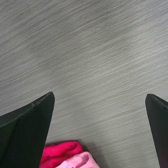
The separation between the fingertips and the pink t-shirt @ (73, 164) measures 279 millimeters.
